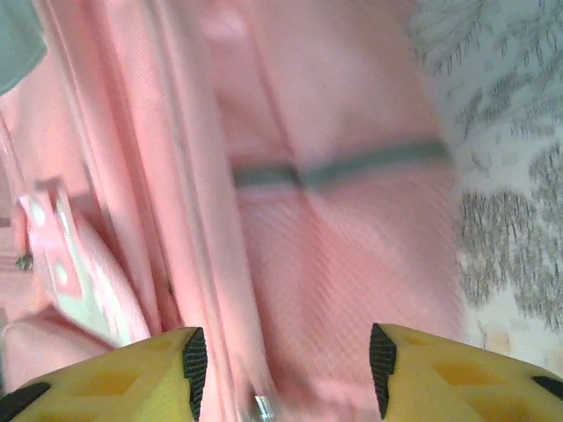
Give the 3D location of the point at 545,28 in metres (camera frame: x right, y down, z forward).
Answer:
(0.116, -0.081, 0.151)

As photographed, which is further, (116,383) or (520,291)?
(520,291)

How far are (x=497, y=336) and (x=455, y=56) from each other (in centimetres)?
14.2

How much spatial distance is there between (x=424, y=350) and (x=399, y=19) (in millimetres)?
176

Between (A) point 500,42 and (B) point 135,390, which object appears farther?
(A) point 500,42

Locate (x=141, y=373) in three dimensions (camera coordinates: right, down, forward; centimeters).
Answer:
(-2.9, 3.3, 6.8)

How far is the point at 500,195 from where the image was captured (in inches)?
6.51

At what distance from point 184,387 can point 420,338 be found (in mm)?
55

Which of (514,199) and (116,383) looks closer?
(116,383)

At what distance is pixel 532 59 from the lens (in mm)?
154

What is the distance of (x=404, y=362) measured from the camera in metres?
0.071

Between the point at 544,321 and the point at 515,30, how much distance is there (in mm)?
137

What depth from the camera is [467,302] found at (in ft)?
0.581

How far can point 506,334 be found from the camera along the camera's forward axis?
168mm

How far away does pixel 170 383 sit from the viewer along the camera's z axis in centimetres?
6.7

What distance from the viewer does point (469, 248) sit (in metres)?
0.175

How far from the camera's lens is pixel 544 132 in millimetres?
154
